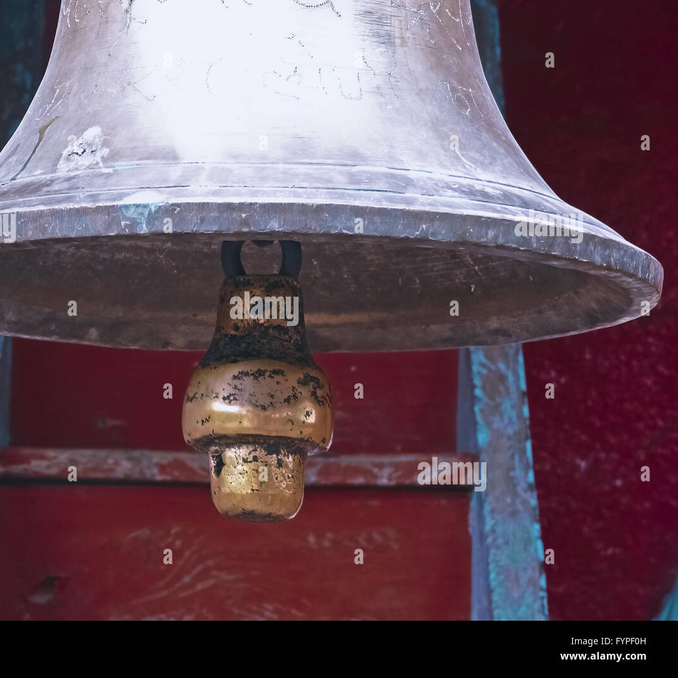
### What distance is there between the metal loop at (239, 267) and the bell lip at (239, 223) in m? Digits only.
0.29

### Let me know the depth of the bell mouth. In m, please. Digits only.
1.55

